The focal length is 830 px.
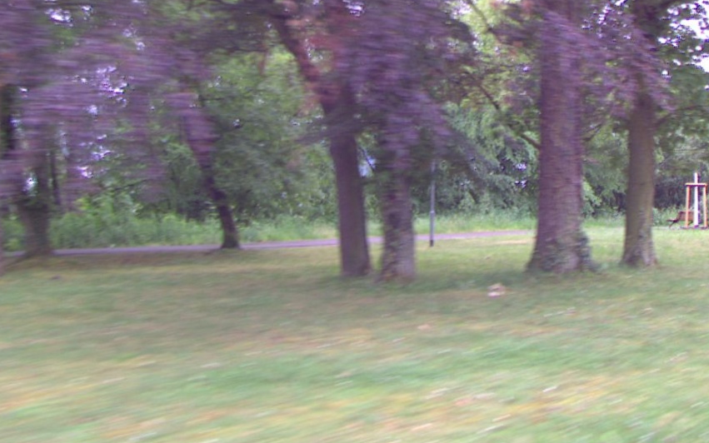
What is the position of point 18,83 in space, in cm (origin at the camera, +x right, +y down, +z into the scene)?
(-245, -97, 609)

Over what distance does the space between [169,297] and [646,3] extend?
29.3ft

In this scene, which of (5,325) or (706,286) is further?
(706,286)

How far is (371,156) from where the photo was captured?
477 inches

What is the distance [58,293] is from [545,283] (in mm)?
6850

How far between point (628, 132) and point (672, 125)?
166cm

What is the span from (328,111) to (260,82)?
634 cm

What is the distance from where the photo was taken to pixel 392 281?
11652 mm

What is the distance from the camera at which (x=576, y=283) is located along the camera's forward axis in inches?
422

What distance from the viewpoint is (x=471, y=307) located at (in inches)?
361

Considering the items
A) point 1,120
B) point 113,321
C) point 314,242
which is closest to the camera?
point 113,321

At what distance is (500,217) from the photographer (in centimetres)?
3320

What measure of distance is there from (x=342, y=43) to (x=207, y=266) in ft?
34.0

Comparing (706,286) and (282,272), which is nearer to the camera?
(706,286)

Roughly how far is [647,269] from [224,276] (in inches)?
286

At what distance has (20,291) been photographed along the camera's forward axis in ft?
41.0

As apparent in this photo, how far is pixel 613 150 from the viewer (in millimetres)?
14010

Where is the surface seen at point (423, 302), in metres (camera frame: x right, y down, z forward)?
(0.84, 0.92, 9.88)

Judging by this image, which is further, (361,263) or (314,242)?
(314,242)

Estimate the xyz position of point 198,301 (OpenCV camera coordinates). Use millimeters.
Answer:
(-2053, 1007, 11118)

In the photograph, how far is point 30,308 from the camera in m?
10.5

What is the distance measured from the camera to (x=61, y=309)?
10.4 m

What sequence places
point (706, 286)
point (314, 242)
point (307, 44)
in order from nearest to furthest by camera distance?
point (307, 44) → point (706, 286) → point (314, 242)
